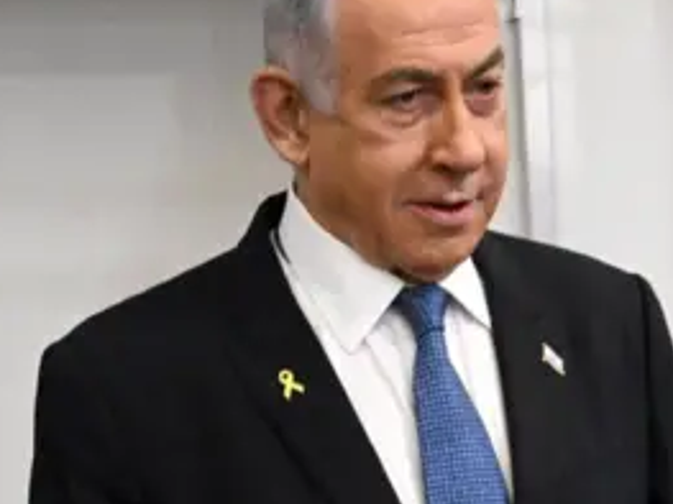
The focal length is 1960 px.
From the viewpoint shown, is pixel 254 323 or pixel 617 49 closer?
pixel 254 323

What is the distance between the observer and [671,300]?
2763mm

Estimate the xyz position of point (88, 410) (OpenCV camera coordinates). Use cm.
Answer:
(-17, 11, 135)

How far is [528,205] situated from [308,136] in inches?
52.8

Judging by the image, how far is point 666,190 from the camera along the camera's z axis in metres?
2.76

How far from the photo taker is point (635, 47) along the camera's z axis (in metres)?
2.75

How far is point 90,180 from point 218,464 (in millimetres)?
1786

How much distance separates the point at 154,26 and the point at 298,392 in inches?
71.4

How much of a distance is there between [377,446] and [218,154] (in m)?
1.78

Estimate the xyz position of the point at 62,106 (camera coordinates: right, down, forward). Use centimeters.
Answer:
(-42, -23, 310)

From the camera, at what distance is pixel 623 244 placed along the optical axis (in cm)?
275

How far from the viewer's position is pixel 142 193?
311 centimetres

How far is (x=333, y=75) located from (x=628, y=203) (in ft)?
4.80

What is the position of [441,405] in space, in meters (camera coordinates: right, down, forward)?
(0.07, 0.11, 1.38)

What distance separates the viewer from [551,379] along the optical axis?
141cm

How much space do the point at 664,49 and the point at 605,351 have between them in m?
1.37

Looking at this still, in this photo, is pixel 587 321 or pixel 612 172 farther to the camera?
pixel 612 172

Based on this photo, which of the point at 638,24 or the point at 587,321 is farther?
the point at 638,24

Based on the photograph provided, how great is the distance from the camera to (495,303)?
144 centimetres

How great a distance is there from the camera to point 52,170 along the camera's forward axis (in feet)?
10.1

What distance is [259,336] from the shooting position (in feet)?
4.57
